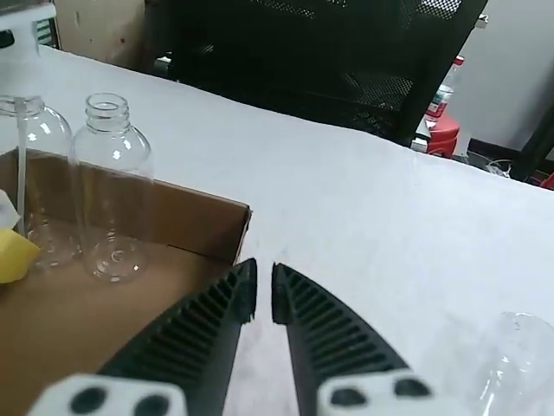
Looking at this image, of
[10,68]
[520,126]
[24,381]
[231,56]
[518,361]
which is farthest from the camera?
[520,126]

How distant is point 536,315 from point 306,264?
0.180 meters

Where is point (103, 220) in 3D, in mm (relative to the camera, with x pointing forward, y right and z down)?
(217, -101, 7)

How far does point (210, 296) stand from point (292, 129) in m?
0.327

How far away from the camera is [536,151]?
2.008m

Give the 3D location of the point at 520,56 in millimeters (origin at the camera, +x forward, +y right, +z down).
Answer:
(1824, 1099, -707)

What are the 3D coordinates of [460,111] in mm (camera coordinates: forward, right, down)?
(2045, 917, -506)

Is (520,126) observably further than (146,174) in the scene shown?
Yes

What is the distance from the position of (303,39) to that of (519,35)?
65.59 inches

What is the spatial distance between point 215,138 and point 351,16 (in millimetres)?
318

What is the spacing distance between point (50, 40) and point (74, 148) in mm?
984

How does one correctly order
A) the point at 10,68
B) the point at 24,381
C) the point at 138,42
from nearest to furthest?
the point at 24,381 < the point at 10,68 < the point at 138,42

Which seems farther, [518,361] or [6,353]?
[518,361]

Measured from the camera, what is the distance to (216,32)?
24.03 inches

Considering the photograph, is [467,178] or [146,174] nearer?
[146,174]

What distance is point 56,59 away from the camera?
425 mm

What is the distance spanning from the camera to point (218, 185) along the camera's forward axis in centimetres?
32.3

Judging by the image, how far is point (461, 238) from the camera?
0.344m

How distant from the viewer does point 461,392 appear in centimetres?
23.7

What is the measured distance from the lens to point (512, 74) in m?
1.877

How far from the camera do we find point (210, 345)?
9.3cm

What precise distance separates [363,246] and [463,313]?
84mm

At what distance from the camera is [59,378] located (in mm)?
193
